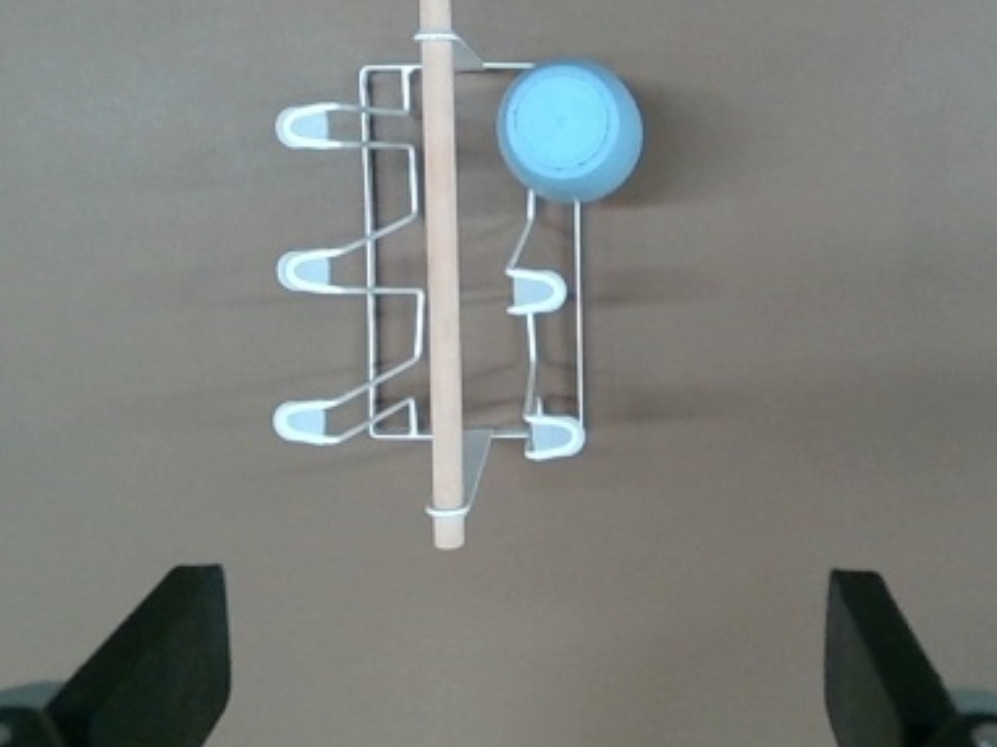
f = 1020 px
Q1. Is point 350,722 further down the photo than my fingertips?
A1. Yes.

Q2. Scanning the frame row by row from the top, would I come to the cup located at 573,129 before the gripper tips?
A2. Yes.

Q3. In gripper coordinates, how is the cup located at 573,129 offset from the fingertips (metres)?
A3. The fingertips need to go 0.00 metres to the right, 0.09 metres up and 0.31 metres forward.

